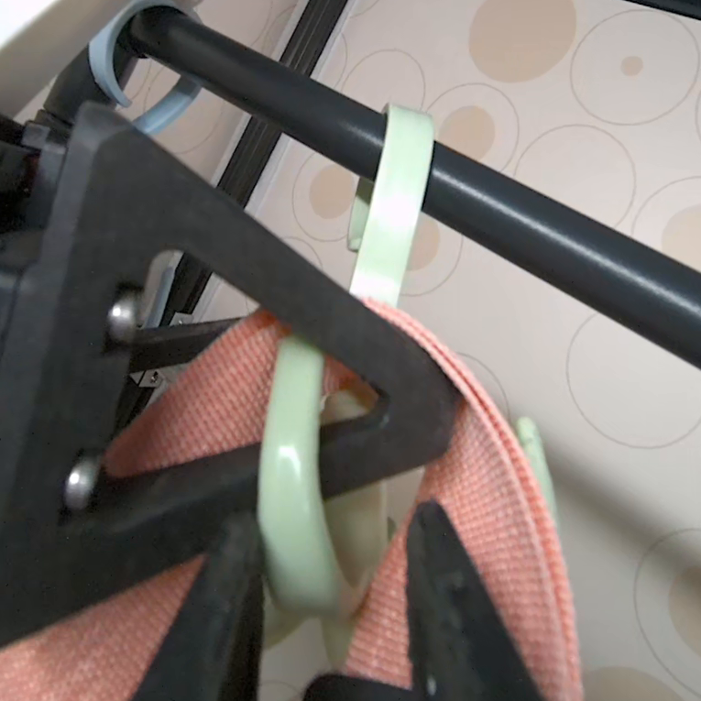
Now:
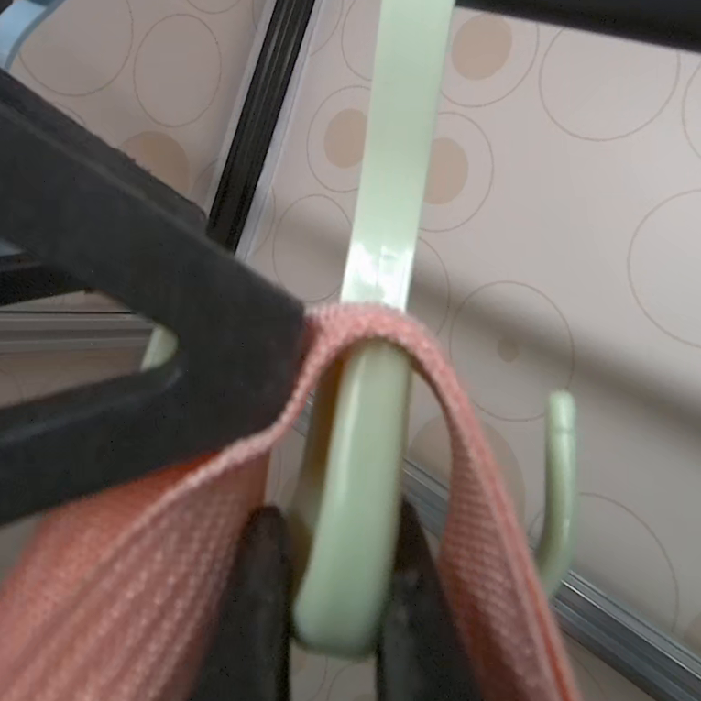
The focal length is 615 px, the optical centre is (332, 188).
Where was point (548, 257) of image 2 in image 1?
[499, 339]
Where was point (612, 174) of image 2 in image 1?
hidden
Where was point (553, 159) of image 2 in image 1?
hidden
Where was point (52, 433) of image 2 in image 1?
moved
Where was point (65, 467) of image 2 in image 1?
moved
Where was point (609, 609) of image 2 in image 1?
hidden
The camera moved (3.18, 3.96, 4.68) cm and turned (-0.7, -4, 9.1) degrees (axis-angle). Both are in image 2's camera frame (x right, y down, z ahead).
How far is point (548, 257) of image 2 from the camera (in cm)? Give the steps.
Match in image 1: (499, 339)
Lens distortion: small, but non-square pixels can throw off triangulation
Depth by eye ~ 49.7 cm
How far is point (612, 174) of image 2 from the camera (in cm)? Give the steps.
Match in image 1: hidden, so can't triangulate
Depth by eye ~ 47.7 cm
